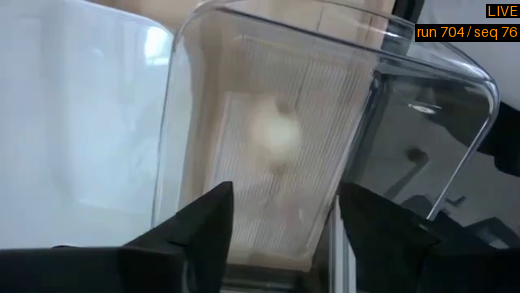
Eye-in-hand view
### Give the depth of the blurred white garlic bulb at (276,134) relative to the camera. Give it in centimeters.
24.0 cm.

